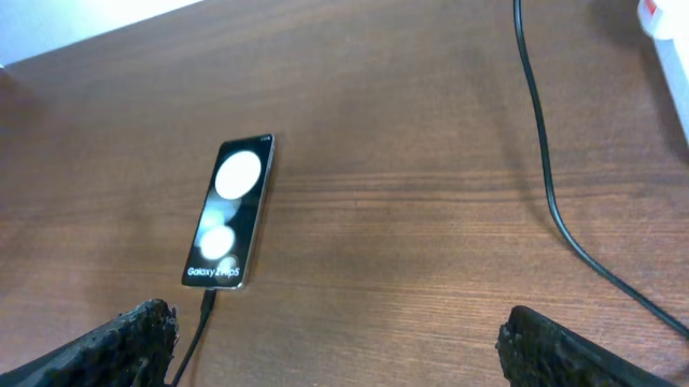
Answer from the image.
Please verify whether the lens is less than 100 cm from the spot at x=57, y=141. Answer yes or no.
Yes.

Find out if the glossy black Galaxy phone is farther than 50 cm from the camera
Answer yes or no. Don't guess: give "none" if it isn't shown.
No.

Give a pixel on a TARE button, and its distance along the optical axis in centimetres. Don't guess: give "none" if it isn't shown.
none

